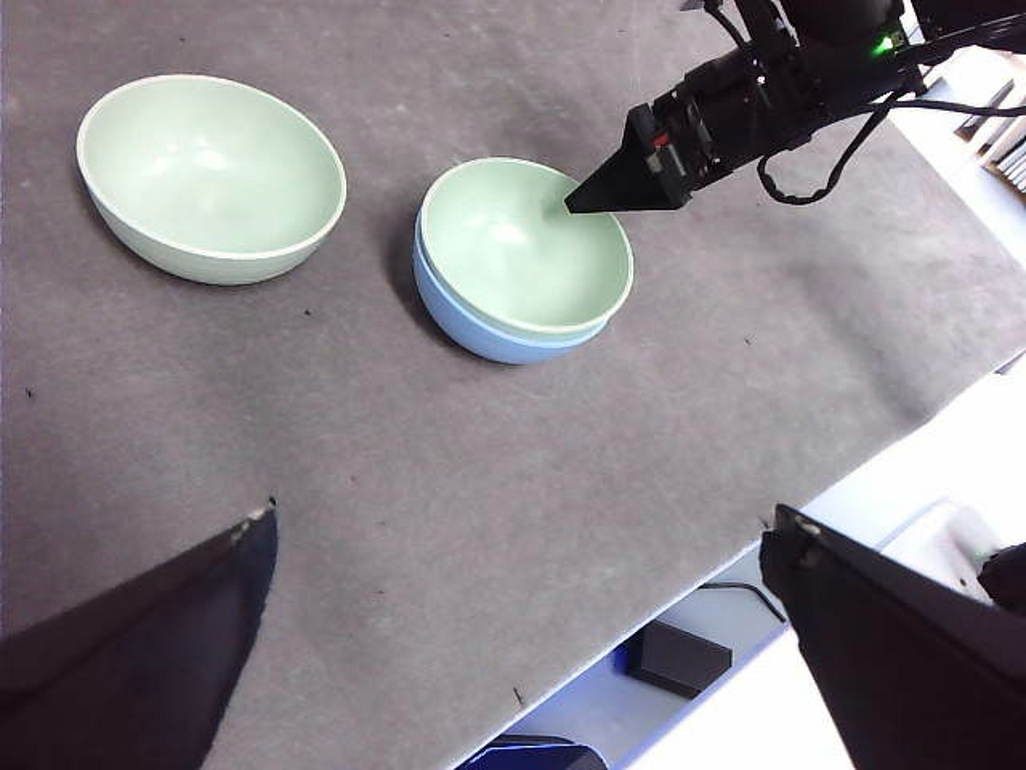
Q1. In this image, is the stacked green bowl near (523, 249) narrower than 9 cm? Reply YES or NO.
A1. NO

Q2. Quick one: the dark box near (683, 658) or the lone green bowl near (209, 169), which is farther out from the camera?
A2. The dark box

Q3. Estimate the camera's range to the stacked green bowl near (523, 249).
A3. 52 cm

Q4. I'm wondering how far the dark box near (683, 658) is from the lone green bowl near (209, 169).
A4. 117 cm

